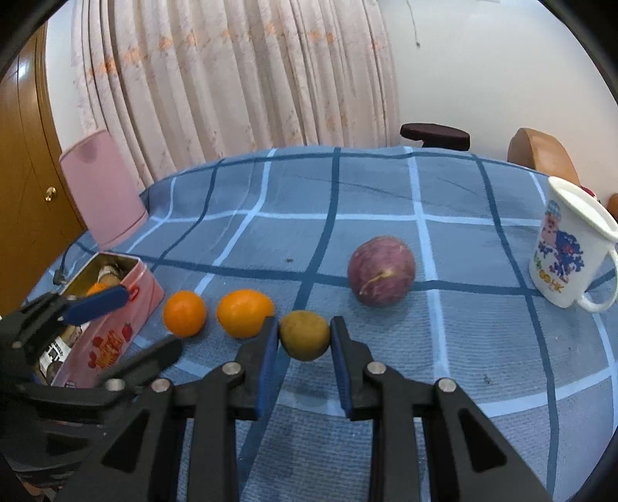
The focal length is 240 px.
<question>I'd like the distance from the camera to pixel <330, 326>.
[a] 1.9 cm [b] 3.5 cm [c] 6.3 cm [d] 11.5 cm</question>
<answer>[d]</answer>
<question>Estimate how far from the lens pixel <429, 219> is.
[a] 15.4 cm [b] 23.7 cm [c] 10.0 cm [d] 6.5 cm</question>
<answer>[b]</answer>
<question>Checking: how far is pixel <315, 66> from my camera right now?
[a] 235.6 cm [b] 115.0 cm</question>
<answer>[b]</answer>
